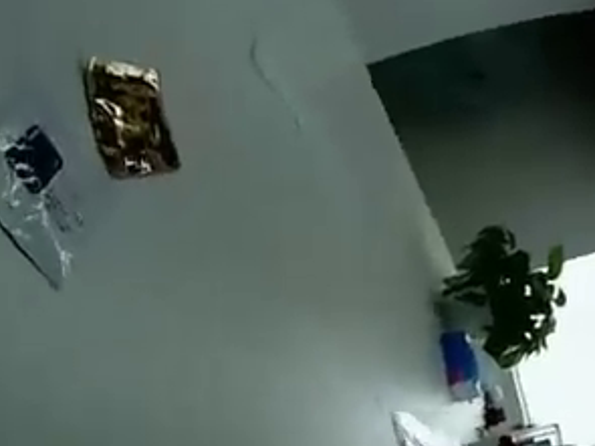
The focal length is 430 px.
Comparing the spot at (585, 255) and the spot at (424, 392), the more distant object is the spot at (585, 255).
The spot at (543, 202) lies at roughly 2.51 m from the camera.
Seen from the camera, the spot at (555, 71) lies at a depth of 2.97 m.
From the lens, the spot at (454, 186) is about 2.88 m away.
